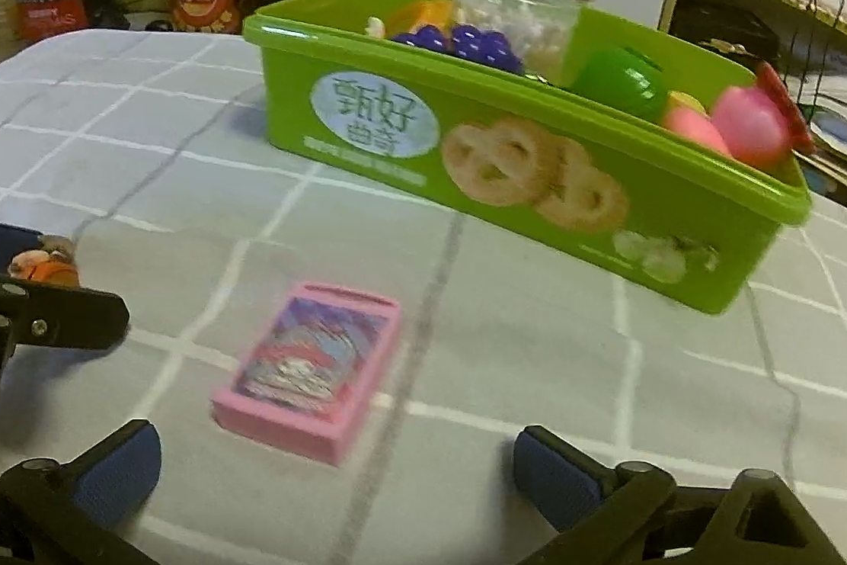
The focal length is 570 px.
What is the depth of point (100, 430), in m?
0.155
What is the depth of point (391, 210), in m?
0.237
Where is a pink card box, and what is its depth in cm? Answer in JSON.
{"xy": [308, 370], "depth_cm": 15.7}
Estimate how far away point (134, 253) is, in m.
0.212
